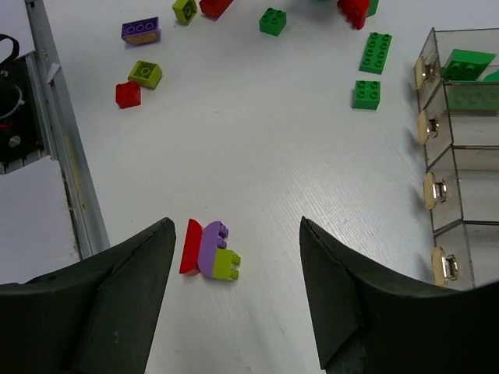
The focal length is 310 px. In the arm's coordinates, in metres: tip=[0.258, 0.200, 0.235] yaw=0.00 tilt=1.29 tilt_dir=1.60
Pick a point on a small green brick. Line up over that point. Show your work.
Small green brick: pixel (368, 89)
Spot straight below the gripper: (267, 280)
Error right in the image: about 0.139 m
Error up in the image: about 0.236 m
Image right, in the arm's axes = (cos(yaw), sin(yaw)) = (cos(0.00), sin(0.00)) = (1.000, 0.000)
Image up, in the arm's axes = (-sin(yaw), cos(yaw)) = (0.000, 1.000)
Move = error right * image right + error up * image up = 0.139 * (1.000, 0.000) + 0.236 * (0.000, 1.000) = (0.139, 0.236) m
Goal = tip + move = (0.258, 0.200) + (0.139, 0.236) = (0.397, 0.436) m
Length of the move = sqrt(0.139^2 + 0.236^2) = 0.274 m
Lined up to begin with (within 0.02 m)? 0.274 >= 0.02, so no
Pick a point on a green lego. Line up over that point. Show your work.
Green lego: pixel (376, 48)
Spot straight below the gripper: (267, 280)
Error right in the image: about 0.164 m
Error up in the image: about 0.313 m
Image right, in the arm's axes = (cos(yaw), sin(yaw)) = (cos(0.00), sin(0.00)) = (1.000, 0.000)
Image up, in the arm's axes = (-sin(yaw), cos(yaw)) = (0.000, 1.000)
Move = error right * image right + error up * image up = 0.164 * (1.000, 0.000) + 0.313 * (0.000, 1.000) = (0.164, 0.313) m
Goal = tip + move = (0.258, 0.200) + (0.164, 0.313) = (0.422, 0.513) m
Length of the move = sqrt(0.164^2 + 0.313^2) = 0.353 m
Lined up to begin with (within 0.02 m)? 0.353 >= 0.02, so no
